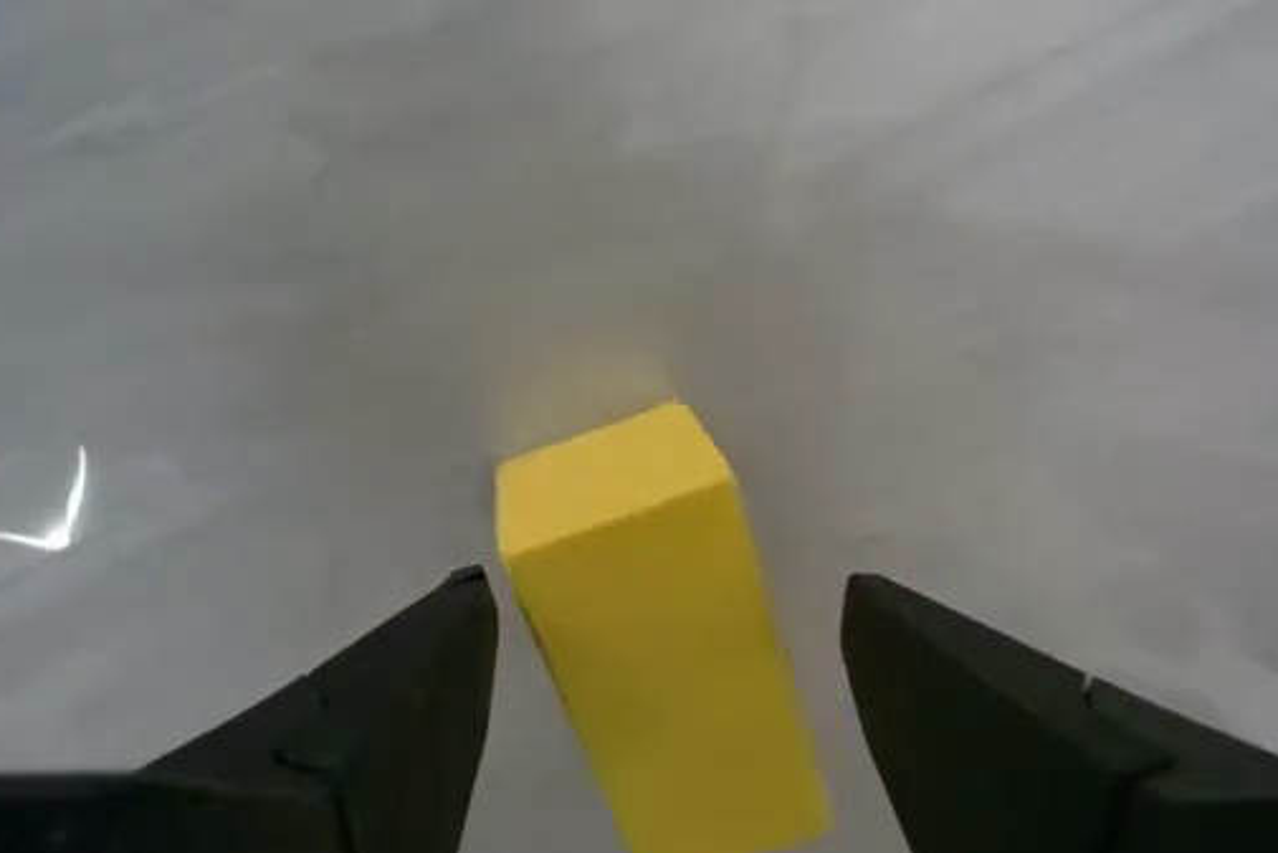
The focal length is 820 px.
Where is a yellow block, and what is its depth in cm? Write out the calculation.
Position in the image: (656, 636)
Edge pixels: (555, 686), (770, 610)
Size in pixels = √((770 - 555)² + (686 - 610)²) = 228 px
True size ≈ 2.8 cm
Depth = focal length × true size / size in pixels = 820 × 2.8 / 228 = 10.1 cm
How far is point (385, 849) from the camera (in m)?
0.068
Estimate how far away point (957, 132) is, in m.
0.113
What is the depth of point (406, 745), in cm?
7.2
